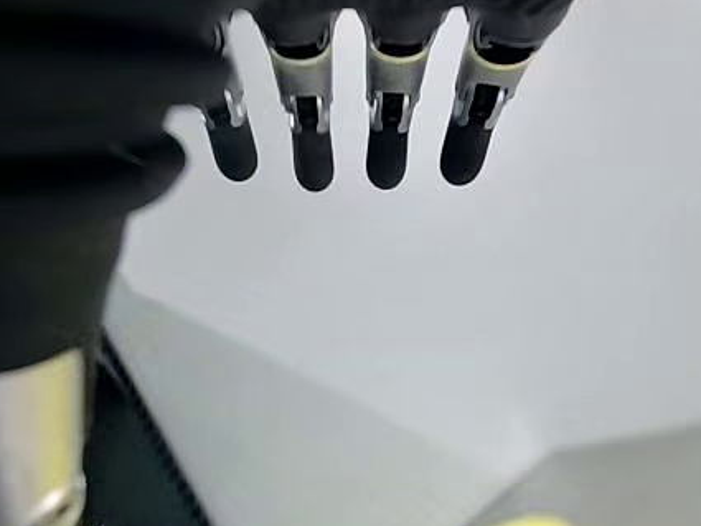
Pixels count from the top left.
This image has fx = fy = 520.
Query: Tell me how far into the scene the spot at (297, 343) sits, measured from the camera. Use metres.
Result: approx. 0.647 m
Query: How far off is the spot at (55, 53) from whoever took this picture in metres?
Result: approx. 0.048 m
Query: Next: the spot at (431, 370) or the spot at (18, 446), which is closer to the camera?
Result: the spot at (18, 446)
